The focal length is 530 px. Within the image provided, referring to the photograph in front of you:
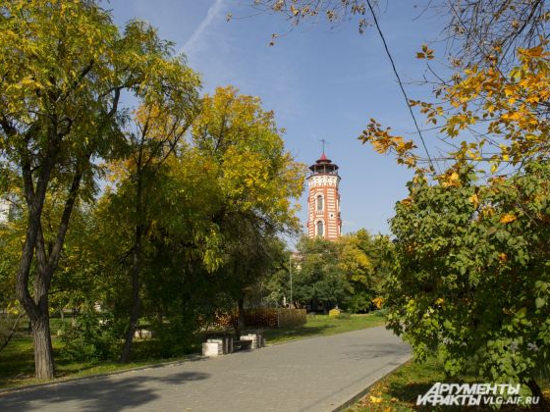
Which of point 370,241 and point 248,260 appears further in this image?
point 370,241

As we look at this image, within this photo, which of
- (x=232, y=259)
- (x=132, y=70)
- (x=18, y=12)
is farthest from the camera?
(x=232, y=259)

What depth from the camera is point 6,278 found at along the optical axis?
654 inches

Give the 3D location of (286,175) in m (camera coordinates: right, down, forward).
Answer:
(0.50, -1.36, 23.18)

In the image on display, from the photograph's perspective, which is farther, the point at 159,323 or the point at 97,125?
the point at 159,323

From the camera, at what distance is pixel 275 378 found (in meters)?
11.9

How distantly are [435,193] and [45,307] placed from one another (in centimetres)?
1040

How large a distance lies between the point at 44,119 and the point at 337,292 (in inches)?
1887

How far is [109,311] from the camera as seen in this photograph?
56.9ft

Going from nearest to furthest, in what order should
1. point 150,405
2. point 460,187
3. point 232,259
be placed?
point 460,187 < point 150,405 < point 232,259

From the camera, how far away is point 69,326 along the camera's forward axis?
55.4 ft

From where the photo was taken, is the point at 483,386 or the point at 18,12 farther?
the point at 18,12

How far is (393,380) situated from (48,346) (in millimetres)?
8165

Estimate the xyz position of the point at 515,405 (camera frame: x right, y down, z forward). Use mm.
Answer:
(3574, 2975, 7771)

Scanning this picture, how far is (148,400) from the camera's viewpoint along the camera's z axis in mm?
9292

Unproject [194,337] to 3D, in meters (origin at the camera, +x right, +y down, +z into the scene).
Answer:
(-2.82, 4.65, 18.54)

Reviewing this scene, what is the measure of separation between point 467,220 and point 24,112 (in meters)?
9.12

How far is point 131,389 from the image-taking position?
1047 cm

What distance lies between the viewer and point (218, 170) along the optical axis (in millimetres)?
20363

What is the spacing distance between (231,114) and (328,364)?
38.8 ft

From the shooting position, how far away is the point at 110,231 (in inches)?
683

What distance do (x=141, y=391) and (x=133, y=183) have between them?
742 cm

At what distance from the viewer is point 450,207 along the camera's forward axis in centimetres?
637
